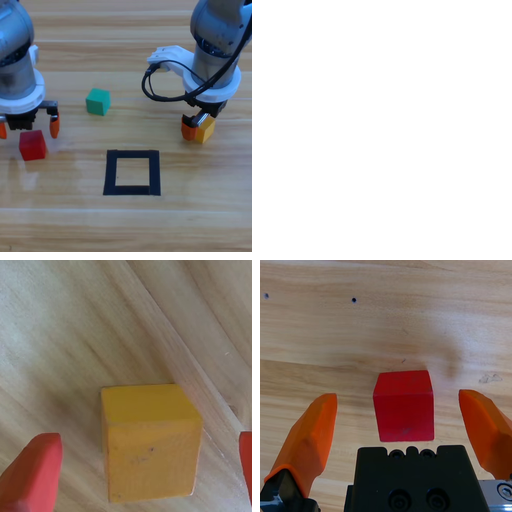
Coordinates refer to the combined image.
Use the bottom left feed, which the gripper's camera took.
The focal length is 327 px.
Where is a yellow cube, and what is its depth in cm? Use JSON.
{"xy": [148, 443], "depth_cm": 13.0}
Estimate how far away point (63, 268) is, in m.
0.130
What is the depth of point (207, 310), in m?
0.149
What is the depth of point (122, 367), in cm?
15.5
